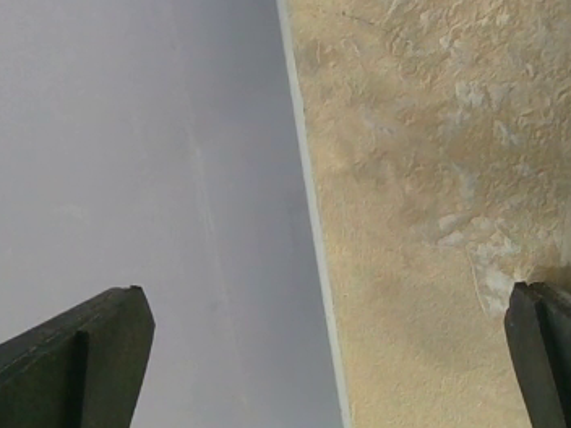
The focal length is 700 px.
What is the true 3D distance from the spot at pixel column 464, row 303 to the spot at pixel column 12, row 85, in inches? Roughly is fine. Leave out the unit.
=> 5
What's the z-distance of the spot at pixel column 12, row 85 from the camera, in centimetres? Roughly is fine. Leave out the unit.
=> 18
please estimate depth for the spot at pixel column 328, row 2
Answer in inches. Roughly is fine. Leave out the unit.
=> 6
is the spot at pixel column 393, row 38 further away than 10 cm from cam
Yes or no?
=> yes
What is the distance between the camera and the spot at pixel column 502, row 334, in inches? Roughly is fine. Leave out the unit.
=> 6
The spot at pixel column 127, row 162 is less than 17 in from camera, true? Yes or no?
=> yes
